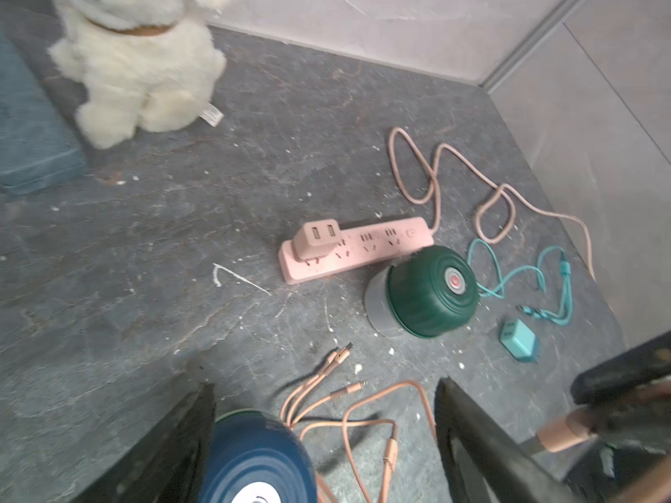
Am I right that the spot at pixel (225, 100) is closer to the camera than the spot at pixel (238, 393), or not? Yes or no?
=> no
Am I right that the pink power strip @ (357, 248) is closer to the camera than the pink plug cube @ (318, 237), or not? Yes or no?
=> no
Am I right that the dome @ (255, 462) is closer to the camera than the dark green meat grinder @ (425, 292), or not? Yes or no?
=> yes
Am I right that the spot at pixel (303, 351) is closer to the camera than the spot at pixel (592, 359), or not? Yes or no?
=> yes
Am I right that the spot at pixel (274, 54) is closer to the camera than the spot at pixel (72, 218), or not? Yes or no?
=> no
How far off is the spot at pixel (422, 198) from whoever took this picture, in cm?
=> 48.4 cm
distance from the dark green meat grinder @ (425, 292) to the pink plug cube @ (318, 237), in cm?
=> 11.4 cm
